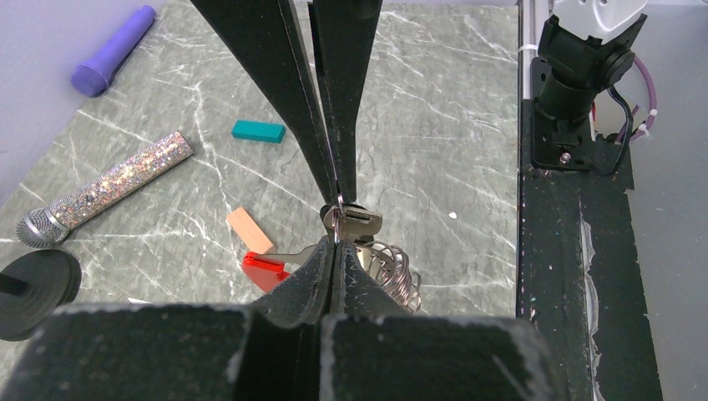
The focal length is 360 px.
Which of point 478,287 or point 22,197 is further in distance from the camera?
point 22,197

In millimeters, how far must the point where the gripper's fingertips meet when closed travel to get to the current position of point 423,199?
312

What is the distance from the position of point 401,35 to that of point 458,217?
35.6cm

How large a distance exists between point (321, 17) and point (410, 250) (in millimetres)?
352

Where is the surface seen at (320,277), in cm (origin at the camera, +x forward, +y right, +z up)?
(9.9, -0.9, -2.1)

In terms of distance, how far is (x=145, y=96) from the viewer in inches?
23.86

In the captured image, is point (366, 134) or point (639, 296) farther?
point (366, 134)

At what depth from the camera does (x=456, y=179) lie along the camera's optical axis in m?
0.455

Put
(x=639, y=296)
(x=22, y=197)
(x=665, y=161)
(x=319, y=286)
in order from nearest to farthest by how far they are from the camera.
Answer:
(x=319, y=286), (x=639, y=296), (x=665, y=161), (x=22, y=197)

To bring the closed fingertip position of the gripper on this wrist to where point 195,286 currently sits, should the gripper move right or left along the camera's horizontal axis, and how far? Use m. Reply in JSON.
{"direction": "left", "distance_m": 0.179}

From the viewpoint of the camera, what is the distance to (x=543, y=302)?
36.7cm

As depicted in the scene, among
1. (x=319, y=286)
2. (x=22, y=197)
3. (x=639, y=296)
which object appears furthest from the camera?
(x=22, y=197)

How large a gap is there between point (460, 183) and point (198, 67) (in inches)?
19.40

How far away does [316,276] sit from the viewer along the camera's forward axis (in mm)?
100

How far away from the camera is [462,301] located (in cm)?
38.0

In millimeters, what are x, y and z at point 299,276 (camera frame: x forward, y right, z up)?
(100, -15, -21)

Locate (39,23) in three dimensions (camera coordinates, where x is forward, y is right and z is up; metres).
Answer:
(0.547, -0.480, 0.274)

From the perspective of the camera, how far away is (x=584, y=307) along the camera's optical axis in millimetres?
358

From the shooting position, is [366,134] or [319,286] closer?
[319,286]

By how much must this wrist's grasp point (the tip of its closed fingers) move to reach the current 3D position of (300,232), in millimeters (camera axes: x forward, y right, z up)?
(293, -59, -19)

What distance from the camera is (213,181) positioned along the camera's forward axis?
19.59 inches

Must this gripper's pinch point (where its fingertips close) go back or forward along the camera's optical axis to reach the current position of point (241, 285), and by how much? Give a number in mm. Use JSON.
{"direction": "forward", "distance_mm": 267}

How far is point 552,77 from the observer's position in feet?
1.429

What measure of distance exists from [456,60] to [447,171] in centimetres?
21.4

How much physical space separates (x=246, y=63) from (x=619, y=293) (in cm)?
42.0

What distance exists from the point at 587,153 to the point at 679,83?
0.194m

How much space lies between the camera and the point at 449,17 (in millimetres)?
621
